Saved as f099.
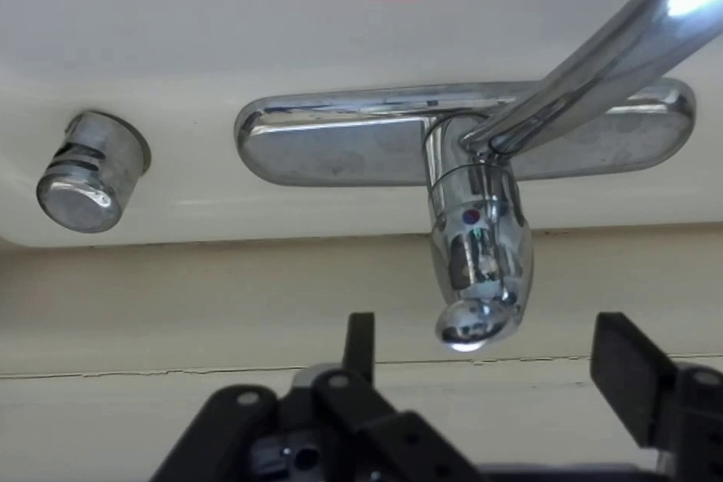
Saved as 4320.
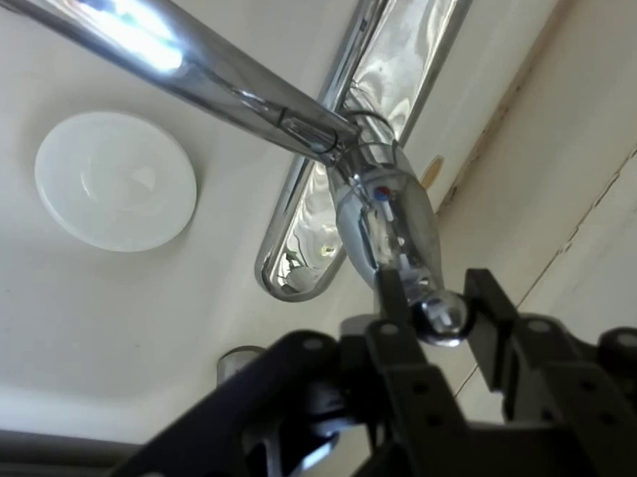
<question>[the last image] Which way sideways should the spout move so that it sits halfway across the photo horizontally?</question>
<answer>right</answer>
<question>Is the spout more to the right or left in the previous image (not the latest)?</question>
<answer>right</answer>
